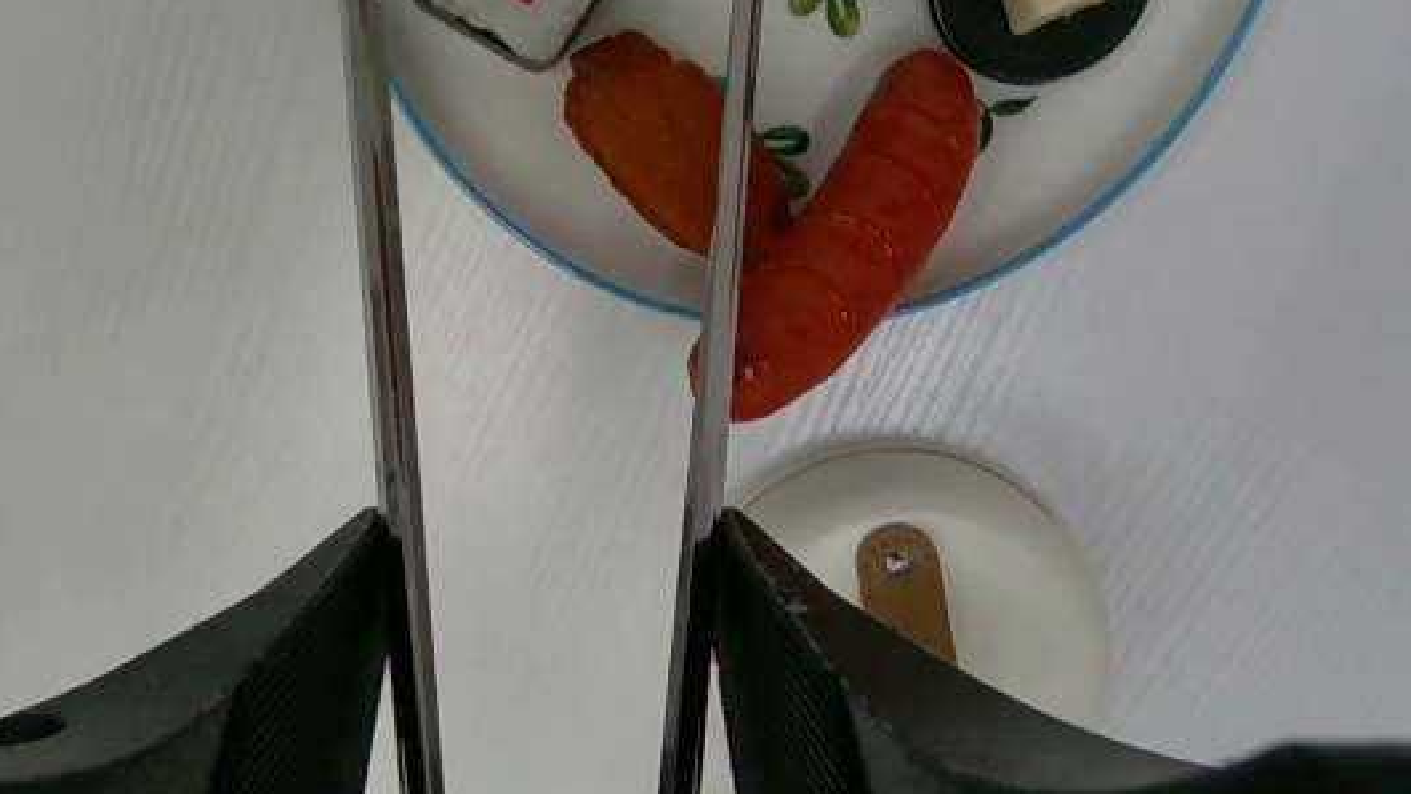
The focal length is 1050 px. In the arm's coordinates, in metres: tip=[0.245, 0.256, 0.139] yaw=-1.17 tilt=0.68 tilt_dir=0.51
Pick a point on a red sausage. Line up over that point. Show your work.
Red sausage: at (842, 267)
Going straight down, the gripper lands at: (594, 368)
Gap right in the image ~ 0.054 m
Gap up in the image ~ 0.032 m
Image right, in the arm's axes = (cos(yaw), sin(yaw)) = (cos(-1.17), sin(-1.17)) = (0.390, -0.921)
Image up, in the arm's axes = (-sin(yaw), cos(yaw)) = (0.921, 0.390)
Move = gap right * image right + gap up * image up = 0.054 * (0.390, -0.921) + 0.032 * (0.921, 0.390) = (0.051, -0.037) m
New position = tip + move = (0.245, 0.256) + (0.051, -0.037) = (0.296, 0.219) m
Distance to move = sqrt(0.051**2 + (-0.037)**2) = 0.063 m
Lined up already (within 0.02 m)? 0.063 >= 0.02, so no
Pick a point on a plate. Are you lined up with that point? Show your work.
Plate: at (1071, 142)
Going straight down, the gripper lands at: (594, 368)
Gap right in the image ~ 0.110 m
Gap up in the image ~ 0.059 m
Image right, in the arm's axes = (cos(yaw), sin(yaw)) = (cos(-1.17), sin(-1.17)) = (0.390, -0.921)
Image up, in the arm's axes = (-sin(yaw), cos(yaw)) = (0.921, 0.390)
Move = gap right * image right + gap up * image up = 0.110 * (0.390, -0.921) + 0.059 * (0.921, 0.390) = (0.097, -0.078) m
New position = tip + move = (0.245, 0.256) + (0.097, -0.078) = (0.342, 0.178) m
Distance to move = sqrt(0.097**2 + (-0.078)**2) = 0.124 m
Lined up (within 0.02 m)? 0.124 >= 0.02, so no
